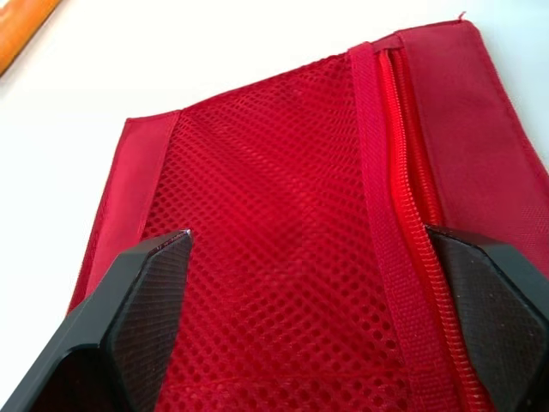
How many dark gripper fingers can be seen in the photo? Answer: Two dark gripper fingers can be seen.
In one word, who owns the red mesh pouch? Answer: Unknown
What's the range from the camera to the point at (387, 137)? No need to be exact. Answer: About 12 centimeters.
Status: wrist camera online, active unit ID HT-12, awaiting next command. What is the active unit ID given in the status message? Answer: The active unit ID is HT-12.
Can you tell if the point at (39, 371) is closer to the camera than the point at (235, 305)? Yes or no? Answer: Yes.
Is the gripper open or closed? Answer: It is open
